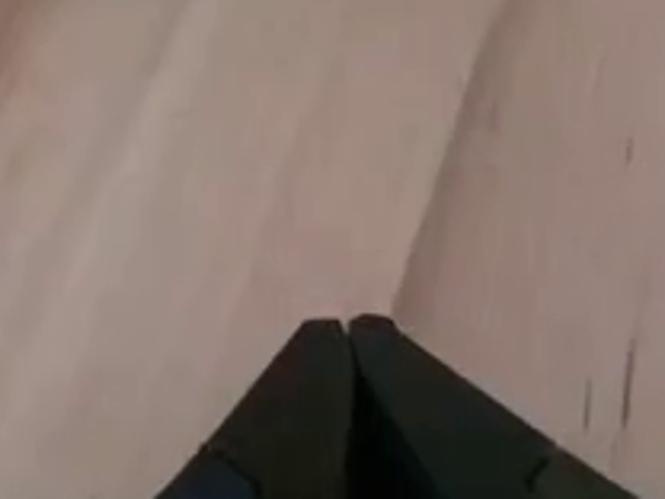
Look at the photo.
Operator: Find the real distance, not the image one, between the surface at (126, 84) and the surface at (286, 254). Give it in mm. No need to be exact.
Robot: about 40 millimeters
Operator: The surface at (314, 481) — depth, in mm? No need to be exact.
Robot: about 71 millimeters
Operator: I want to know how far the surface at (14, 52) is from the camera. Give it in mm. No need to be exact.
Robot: about 169 millimeters
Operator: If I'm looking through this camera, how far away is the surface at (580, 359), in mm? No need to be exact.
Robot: about 141 millimeters
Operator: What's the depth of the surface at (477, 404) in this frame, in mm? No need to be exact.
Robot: about 85 millimeters
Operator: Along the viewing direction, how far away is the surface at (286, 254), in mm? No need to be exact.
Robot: about 151 millimeters
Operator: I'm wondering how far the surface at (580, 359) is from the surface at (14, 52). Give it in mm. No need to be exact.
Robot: about 102 millimeters
